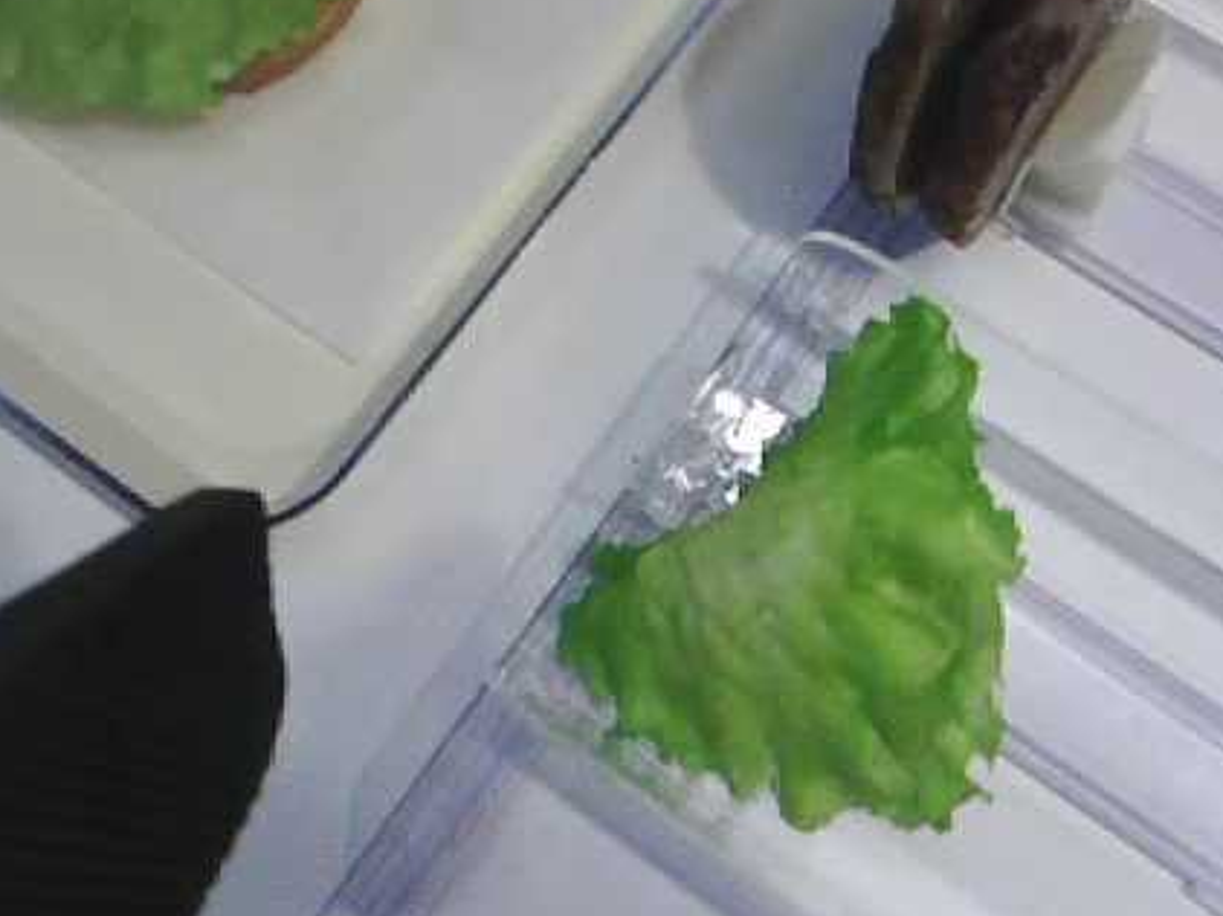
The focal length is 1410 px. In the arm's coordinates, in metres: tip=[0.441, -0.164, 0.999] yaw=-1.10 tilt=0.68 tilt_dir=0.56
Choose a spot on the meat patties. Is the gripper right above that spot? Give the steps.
Meat patties: pixel (1009, 10)
Where the gripper would land: (825, 644)
Offset right in the picture ≈ 0.034 m
Offset up in the picture ≈ 0.112 m
Picture right, in the arm's axes = (cos(yaw), sin(yaw)) = (cos(-1.10), sin(-1.10)) = (0.454, -0.891)
Picture up, in the arm's axes = (-sin(yaw), cos(yaw)) = (0.891, 0.454)
Move = offset right * picture right + offset up * picture up = 0.034 * (0.454, -0.891) + 0.112 * (0.891, 0.454) = (0.115, 0.021) m
Goal = tip + move = (0.441, -0.164) + (0.115, 0.021) = (0.556, -0.143) m
Distance to move = sqrt(0.115^2 + 0.021^2) = 0.117 m
Lined up (within 0.02 m)? 0.117 >= 0.02, so no
